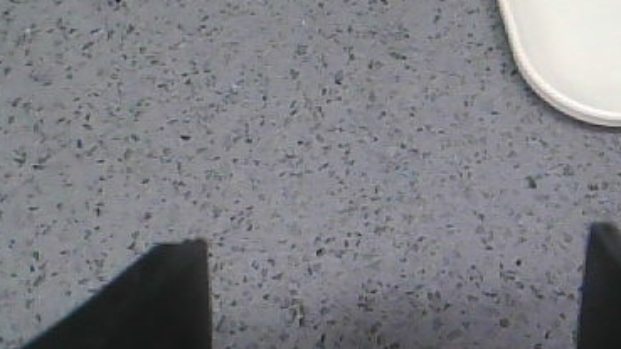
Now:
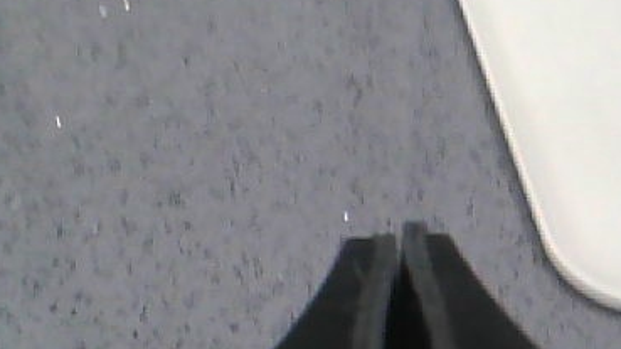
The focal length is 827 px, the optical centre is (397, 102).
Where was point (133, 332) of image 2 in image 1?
[77, 142]
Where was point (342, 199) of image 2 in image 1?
[299, 3]
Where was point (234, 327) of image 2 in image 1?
[186, 138]
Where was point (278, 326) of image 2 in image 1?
[232, 136]
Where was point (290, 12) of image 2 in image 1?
out of view
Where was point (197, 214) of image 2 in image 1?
[141, 17]
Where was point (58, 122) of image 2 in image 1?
out of view
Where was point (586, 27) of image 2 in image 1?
out of view
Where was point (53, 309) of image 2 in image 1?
out of view
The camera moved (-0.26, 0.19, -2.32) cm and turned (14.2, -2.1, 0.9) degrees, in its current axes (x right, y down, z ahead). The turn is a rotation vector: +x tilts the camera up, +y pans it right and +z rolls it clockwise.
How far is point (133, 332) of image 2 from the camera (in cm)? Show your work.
In image 1: (77, 142)
Lens distortion: small
Without the rotation = (77, 142) rotated by (-14.2, 2.1, -0.9) degrees = (100, 357)
Shift in x = 100 - 133 = -33 px
Pixels from centre = 100 - 397 = -297 px
Depth = (focal length * move right - pixels from centre * move ahead) / shift = (827 * (-0.26) - (-297) * (-2.32)) / (-33) = (-215.02 - 689.04) / (-33) = -904.06 / (-33) = 27.4 cm
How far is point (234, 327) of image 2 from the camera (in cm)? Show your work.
In image 1: (186, 138)
Lens distortion: small
Without the rotation = (186, 138) rotated by (-14.2, 2.1, -0.9) degrees = (212, 352)
Shift in y = 352 - 327 = 25 px
Pixels from centre = 352 - 102 = 250 px
Depth = (focal length * move down - pixels from centre * move ahead) / shift = (827 * 0.19 - 250 * (-2.32)) / 25 = (157.13 - (-580)) / 25 = 737.13 / 25 = 29.5 cm
